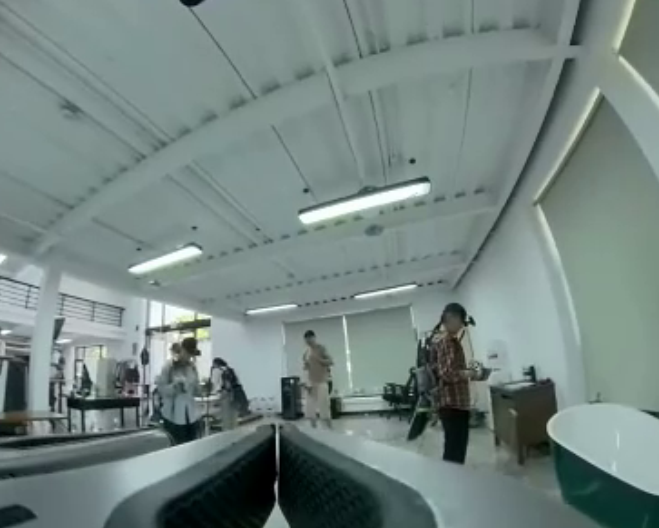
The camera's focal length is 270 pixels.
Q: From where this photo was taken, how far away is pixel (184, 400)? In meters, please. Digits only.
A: 2.15
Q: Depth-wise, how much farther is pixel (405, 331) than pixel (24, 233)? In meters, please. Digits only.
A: 3.21
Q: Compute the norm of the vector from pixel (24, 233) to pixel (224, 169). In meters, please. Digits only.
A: 2.95
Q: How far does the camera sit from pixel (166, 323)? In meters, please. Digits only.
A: 4.44
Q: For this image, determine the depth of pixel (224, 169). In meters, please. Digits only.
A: 2.27
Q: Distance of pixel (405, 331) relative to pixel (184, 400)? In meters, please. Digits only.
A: 4.38
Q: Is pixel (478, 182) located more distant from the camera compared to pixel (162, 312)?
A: Nope
